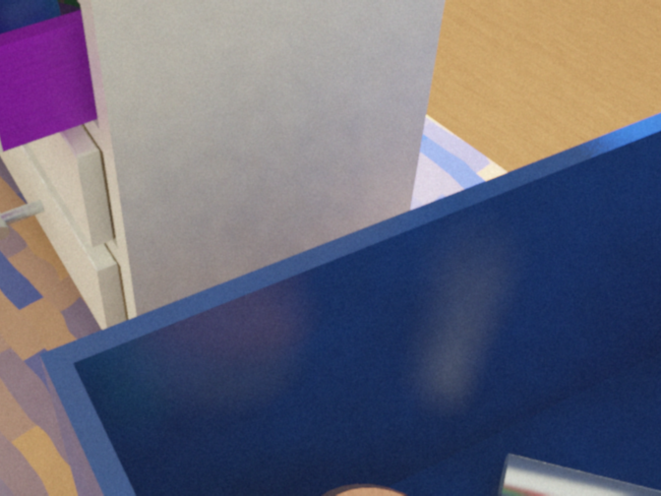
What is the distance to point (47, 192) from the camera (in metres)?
0.588

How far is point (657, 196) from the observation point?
48.1 centimetres

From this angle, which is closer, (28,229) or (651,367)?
(651,367)

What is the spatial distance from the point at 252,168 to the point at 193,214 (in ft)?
0.127

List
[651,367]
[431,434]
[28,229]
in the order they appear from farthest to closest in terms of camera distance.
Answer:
[28,229] > [651,367] > [431,434]

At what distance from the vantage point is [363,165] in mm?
581

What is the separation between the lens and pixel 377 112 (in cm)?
55.5

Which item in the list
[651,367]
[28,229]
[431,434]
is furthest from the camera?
[28,229]

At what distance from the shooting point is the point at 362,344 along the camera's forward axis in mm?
436

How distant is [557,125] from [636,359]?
1.272 metres

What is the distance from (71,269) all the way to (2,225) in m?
0.048

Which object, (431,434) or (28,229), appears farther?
(28,229)

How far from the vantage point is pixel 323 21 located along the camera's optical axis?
1.590ft

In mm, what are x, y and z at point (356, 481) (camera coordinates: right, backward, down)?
(14, -533, 122)

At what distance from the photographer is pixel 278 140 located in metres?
0.525

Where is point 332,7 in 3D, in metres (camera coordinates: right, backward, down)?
(0.001, -0.482, -0.114)

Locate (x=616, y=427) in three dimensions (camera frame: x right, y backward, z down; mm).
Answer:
(165, -594, 104)

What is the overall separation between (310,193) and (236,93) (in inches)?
3.99

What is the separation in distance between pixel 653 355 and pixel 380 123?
22.7 cm

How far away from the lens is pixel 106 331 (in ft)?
1.156

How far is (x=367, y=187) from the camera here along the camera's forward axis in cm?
59.7

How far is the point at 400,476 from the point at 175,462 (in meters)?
0.174
